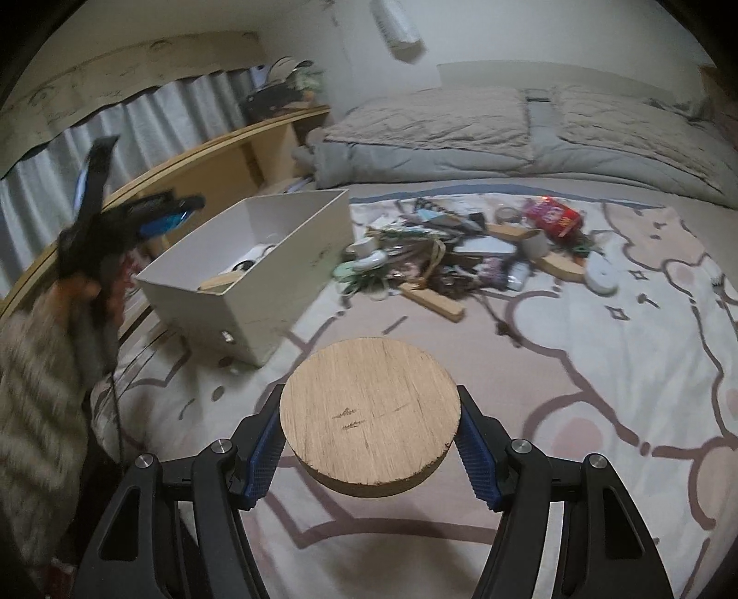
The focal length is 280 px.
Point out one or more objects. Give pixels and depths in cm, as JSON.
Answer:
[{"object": "white box", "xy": [277, 277], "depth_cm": 33.0}, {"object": "wooden block", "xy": [434, 300], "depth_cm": 32.6}, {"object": "quilt", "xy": [508, 134], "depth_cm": 65.0}, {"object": "round wooden disc", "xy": [369, 410], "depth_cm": 9.4}]

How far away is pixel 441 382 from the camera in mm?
102

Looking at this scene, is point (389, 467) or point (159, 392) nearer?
point (389, 467)

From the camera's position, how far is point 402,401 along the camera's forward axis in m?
0.097

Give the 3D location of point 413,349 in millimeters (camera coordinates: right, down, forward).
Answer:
(17, 13, 114)

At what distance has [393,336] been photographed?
0.310m

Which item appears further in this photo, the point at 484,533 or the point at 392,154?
the point at 392,154

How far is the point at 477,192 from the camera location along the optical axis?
52.8 centimetres

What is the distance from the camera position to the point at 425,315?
32.3 cm

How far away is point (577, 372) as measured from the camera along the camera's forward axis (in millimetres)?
208

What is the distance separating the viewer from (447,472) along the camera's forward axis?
18.2 cm

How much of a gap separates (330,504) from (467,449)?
0.477 feet

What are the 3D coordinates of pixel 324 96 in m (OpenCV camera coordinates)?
(-0.231, -1.077, 1.070)

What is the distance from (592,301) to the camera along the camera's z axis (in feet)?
0.875

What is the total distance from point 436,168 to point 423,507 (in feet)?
2.768

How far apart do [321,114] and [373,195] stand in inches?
30.11

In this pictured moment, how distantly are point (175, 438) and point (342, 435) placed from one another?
290 mm

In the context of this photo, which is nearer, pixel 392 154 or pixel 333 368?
pixel 333 368
